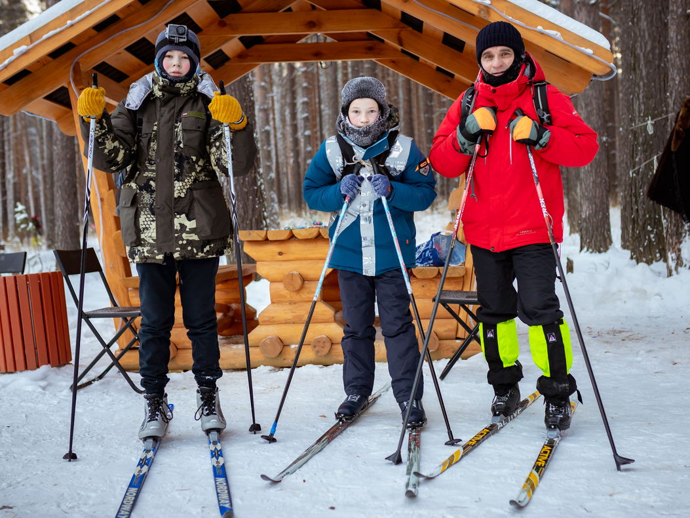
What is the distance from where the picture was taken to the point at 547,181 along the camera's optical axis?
3.19 metres

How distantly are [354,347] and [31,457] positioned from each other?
1.73 metres

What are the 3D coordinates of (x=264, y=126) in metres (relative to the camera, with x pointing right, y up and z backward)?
(-1.66, 2.74, -12.90)

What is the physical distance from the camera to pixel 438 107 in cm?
1971

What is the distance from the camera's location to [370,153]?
3.44 meters

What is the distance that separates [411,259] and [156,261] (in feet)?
4.57

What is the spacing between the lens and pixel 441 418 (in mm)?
3541

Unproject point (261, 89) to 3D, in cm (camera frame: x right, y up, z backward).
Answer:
(-196, 401, -1473)

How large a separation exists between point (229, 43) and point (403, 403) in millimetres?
4295

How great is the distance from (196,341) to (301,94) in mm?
20259

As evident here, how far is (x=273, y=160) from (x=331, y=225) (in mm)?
18322

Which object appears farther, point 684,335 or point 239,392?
point 684,335

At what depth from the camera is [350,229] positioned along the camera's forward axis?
11.5 ft

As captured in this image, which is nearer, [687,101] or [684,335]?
[684,335]

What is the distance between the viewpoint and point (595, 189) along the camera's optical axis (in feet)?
31.5

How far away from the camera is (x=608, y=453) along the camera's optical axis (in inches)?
110

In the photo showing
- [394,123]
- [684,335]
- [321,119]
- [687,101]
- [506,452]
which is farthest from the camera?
[321,119]

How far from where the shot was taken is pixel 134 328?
187 inches

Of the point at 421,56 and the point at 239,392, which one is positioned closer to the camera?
the point at 239,392

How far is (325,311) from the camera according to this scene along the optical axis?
5.15 m

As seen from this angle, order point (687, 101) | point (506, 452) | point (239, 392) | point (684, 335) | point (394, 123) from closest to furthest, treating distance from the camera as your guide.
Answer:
point (506, 452)
point (394, 123)
point (239, 392)
point (684, 335)
point (687, 101)

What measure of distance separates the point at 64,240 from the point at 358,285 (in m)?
8.16

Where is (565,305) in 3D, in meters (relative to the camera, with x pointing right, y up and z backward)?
(2.44, -0.51, -6.79)
